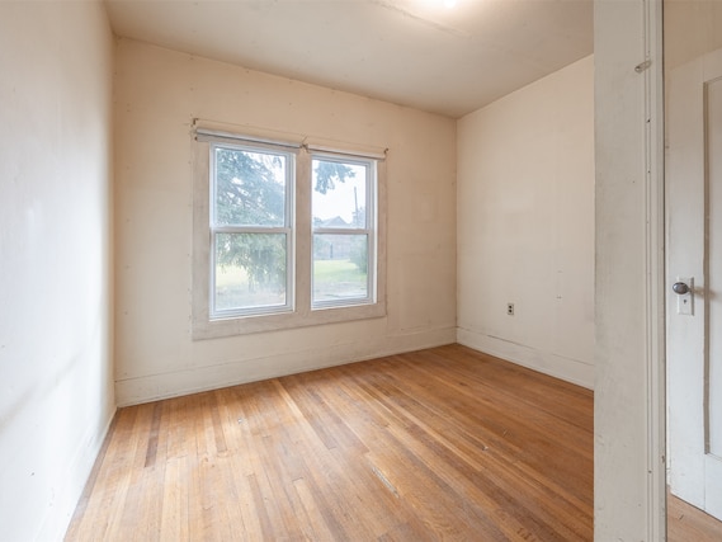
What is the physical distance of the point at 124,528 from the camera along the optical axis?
1275 mm

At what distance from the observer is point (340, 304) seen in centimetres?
321

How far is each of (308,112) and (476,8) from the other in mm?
1521

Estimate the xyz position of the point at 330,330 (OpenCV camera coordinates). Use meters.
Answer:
(-0.29, 0.57, 3.11)

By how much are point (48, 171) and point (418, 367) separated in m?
2.84

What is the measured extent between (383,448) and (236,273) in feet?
5.89

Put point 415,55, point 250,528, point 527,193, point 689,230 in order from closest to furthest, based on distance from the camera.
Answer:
point 689,230 → point 250,528 → point 415,55 → point 527,193

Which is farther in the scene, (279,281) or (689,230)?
(279,281)

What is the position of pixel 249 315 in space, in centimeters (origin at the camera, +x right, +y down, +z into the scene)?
(-95, 38, 276)

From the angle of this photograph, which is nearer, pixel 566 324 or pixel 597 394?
pixel 597 394

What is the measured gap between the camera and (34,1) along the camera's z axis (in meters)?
1.07

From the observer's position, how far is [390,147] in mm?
3372

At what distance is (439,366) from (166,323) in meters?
2.38

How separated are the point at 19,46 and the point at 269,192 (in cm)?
190

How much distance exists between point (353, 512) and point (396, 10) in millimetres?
2769

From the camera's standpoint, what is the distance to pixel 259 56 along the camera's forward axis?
2.53 metres

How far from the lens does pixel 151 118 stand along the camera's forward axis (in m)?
2.38

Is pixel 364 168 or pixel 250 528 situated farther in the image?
pixel 364 168

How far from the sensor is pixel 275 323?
2.84m

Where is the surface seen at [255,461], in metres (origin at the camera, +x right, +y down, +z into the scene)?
(-0.55, 1.00, 1.70)

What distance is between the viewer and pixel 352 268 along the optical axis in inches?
130

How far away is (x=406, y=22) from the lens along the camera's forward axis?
217 cm

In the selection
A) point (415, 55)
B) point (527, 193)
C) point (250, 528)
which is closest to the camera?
point (250, 528)
